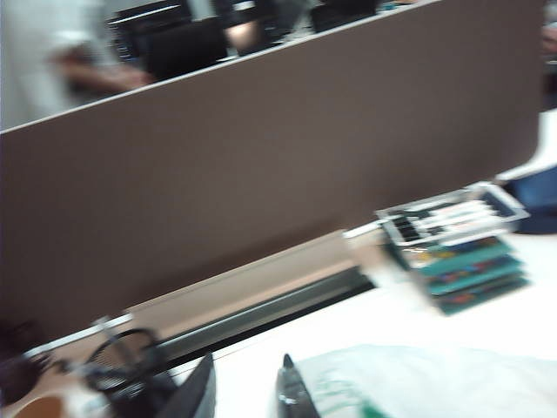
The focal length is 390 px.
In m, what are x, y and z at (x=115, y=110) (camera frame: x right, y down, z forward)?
(-0.224, -0.131, 0.522)

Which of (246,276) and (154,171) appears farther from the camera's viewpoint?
(246,276)

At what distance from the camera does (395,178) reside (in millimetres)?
677

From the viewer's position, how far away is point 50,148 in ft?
1.710

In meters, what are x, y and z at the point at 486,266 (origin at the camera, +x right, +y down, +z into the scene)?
(0.267, 0.075, 0.530)

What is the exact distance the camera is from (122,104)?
1.711 feet

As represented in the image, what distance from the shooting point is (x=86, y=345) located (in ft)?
2.098

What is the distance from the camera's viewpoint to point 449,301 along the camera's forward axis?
52.7cm

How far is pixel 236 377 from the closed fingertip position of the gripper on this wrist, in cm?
46.0

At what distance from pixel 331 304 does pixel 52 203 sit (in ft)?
1.377

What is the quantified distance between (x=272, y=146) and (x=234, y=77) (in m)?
0.114

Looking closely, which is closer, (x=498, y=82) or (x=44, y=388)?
(x=44, y=388)

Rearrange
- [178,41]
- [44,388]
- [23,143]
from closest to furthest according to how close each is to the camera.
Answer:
[23,143] → [44,388] → [178,41]

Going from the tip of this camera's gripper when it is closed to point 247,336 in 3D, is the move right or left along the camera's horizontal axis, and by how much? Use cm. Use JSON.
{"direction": "left", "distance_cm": 4.6}

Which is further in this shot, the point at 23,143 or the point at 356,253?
the point at 356,253

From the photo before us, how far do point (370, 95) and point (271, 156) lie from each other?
6.92 inches

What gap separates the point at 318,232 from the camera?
682 millimetres

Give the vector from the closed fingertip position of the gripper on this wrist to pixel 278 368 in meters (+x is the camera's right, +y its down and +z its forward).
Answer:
(0.000, 0.166, 0.415)

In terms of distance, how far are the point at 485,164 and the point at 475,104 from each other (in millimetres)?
119

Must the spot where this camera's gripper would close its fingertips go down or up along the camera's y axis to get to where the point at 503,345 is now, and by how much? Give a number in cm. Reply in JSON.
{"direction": "down", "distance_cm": 11.9}

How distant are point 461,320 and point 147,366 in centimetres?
38.8

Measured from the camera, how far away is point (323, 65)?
1.856ft

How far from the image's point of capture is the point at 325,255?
654 mm

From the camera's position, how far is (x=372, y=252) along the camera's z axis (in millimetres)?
666

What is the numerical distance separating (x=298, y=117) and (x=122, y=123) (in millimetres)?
246

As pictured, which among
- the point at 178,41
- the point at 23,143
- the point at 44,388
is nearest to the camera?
the point at 23,143

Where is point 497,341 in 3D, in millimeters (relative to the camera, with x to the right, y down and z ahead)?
(248, 155, 467)
